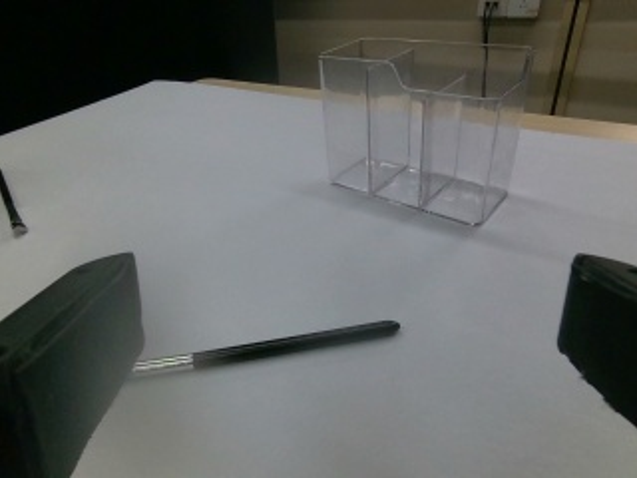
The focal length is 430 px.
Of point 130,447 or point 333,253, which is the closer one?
point 130,447

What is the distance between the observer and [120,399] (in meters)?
0.198

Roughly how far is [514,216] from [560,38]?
4.207 ft

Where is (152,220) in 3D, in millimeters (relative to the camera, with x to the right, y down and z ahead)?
(-128, -15, 331)

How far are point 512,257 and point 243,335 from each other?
16.1 cm

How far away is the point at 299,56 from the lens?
1.769 meters

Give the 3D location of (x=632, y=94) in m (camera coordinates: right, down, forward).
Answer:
(0.902, -0.416, 1.253)

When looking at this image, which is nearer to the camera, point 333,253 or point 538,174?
point 333,253

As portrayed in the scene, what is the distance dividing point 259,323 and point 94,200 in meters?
0.227

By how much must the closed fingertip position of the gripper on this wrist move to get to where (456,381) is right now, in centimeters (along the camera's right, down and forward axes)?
(5.4, 5.6, 7.9)

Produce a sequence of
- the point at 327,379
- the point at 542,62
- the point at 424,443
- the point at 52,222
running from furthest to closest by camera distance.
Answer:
the point at 542,62
the point at 52,222
the point at 327,379
the point at 424,443

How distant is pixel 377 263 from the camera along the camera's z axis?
0.264 meters

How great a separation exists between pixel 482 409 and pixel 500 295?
72 millimetres

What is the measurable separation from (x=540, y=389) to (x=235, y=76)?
1.355 meters

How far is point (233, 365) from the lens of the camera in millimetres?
210

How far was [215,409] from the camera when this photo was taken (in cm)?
19.1

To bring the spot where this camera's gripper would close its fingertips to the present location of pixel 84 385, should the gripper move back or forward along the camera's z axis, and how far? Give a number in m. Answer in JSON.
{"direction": "back", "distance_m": 0.044}

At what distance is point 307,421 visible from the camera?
7.17 inches

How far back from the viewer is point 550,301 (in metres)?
0.225

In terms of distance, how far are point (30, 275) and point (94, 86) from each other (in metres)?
0.876

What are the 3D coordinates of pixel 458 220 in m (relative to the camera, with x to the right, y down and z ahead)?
(0.094, -0.013, 0.291)

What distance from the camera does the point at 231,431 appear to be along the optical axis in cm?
18.1

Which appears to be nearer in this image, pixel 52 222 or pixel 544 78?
pixel 52 222

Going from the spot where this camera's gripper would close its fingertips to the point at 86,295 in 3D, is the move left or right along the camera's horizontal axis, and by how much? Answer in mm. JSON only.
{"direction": "left", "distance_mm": 45}

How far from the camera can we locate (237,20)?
51.23 inches

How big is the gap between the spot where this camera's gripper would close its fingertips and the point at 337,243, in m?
0.173

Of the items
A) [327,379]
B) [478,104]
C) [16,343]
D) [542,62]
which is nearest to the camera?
[16,343]
